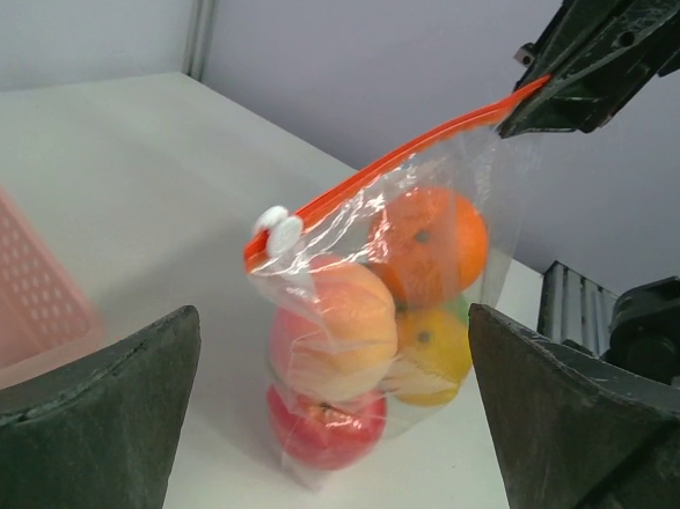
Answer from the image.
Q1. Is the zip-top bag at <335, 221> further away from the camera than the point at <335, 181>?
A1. no

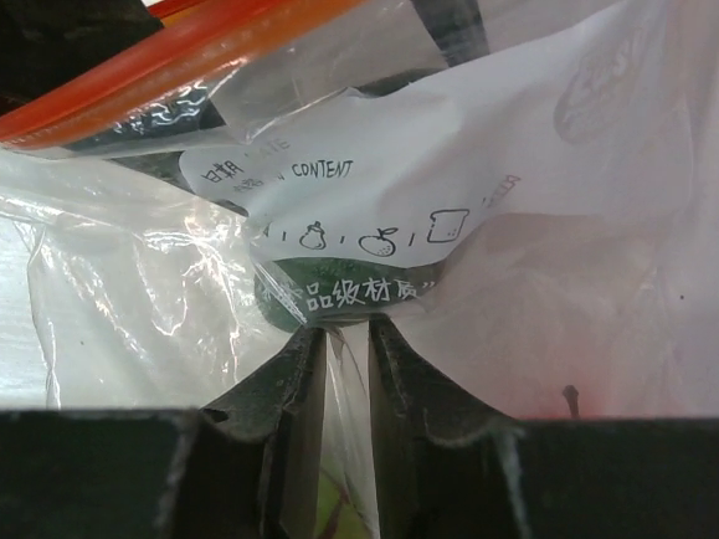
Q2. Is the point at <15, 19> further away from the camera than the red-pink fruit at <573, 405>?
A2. no

